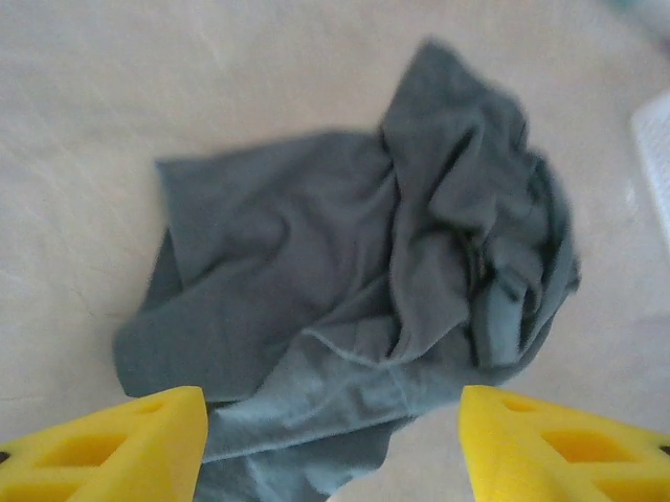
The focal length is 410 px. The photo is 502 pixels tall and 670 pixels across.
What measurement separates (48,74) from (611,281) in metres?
0.562

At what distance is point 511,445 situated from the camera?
68mm

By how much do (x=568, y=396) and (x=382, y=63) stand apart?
384mm

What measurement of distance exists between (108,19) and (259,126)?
0.369ft

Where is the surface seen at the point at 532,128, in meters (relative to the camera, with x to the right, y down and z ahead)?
(0.212, -0.130, 0.425)

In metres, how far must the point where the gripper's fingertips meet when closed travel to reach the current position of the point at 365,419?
0.204

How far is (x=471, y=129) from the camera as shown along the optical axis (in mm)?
344

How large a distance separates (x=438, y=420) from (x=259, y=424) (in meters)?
0.171

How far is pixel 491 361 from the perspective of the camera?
0.320 meters

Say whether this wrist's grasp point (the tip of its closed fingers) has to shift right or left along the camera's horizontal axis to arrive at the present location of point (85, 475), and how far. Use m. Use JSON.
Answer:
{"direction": "left", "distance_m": 0.035}

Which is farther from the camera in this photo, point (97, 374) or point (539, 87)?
point (539, 87)

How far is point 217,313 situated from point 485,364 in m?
0.210

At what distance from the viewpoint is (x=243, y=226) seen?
0.927ft

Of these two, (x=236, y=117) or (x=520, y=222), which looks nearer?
(x=236, y=117)

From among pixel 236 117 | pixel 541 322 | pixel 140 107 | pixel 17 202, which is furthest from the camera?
pixel 541 322

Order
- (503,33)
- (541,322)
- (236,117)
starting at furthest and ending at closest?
(503,33), (541,322), (236,117)

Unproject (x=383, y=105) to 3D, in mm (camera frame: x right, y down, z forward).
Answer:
(46, -124, 345)

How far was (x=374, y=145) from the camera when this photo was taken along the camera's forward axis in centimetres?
33.7

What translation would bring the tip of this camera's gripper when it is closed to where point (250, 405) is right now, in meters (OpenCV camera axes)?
(-0.048, 0.057, 0.155)

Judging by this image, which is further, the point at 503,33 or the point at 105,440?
the point at 503,33

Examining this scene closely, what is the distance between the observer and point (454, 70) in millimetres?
378

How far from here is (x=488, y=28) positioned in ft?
1.326

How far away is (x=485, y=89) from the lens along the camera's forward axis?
388mm

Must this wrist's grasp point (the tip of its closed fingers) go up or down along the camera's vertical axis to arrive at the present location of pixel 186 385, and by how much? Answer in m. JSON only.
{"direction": "down", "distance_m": 0.041}

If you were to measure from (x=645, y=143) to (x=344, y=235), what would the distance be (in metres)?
0.419

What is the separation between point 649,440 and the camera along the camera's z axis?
6.5cm

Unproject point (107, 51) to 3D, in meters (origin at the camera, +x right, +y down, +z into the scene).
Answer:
(-0.139, -0.126, 0.256)
